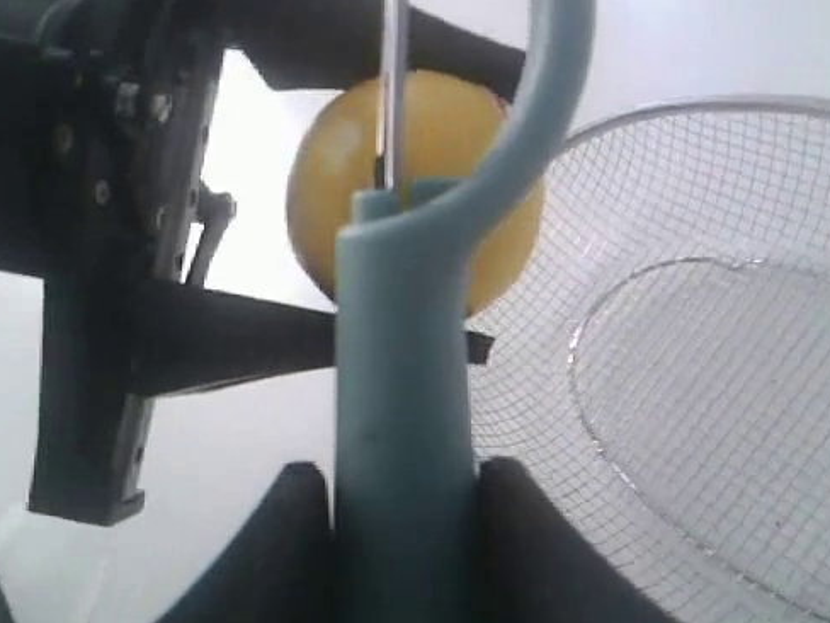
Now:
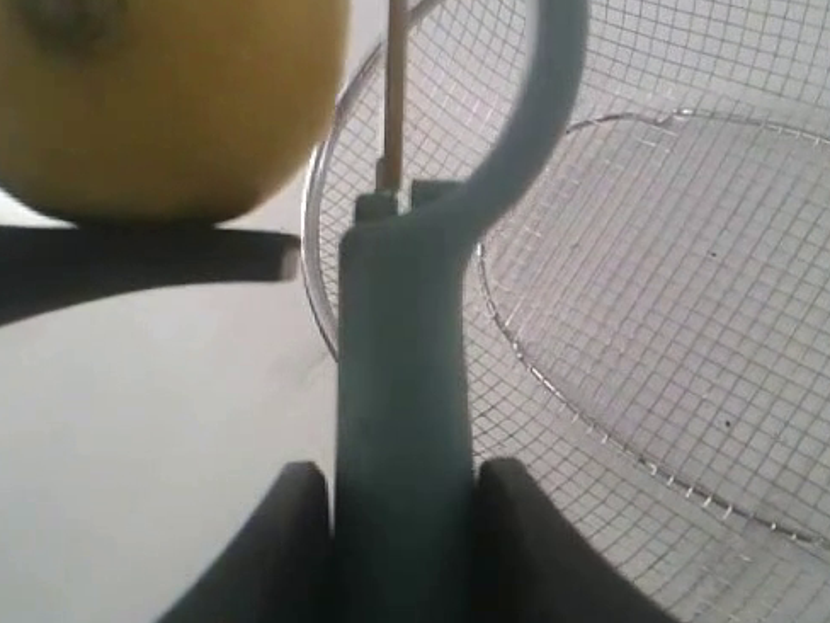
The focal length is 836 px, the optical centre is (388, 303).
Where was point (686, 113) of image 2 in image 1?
[757, 262]
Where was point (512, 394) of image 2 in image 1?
[592, 481]
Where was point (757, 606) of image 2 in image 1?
out of view
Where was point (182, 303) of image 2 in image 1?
[309, 378]
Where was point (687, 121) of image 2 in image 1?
[758, 269]
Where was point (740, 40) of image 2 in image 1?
[807, 207]
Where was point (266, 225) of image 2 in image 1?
hidden
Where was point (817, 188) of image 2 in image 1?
out of view
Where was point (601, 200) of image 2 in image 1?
[680, 325]
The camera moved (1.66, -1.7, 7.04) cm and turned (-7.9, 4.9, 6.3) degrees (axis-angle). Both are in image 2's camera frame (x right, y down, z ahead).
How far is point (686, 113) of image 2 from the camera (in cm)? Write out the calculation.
In image 1: (757, 262)
Lens distortion: small
Corrected for the turn = (757, 262) rotated by (7.9, -4.9, -6.3) degrees = (668, 112)
Disparity in x = 668 - 686 = -18 px
Pixels from centre = 668 - 388 = 280 px
Depth = (focal length · move right - pixels from centre · move ahead) / disparity = (836 · 1.66 - 280 · 7.04) / (-18) = (1387.76 - 1971.2) / (-18) = -583.44 / (-18) = 32.4 cm
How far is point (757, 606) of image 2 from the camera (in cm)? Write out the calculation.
In image 1: out of view, so can't triangulate
Depth ≈ 25.5 cm
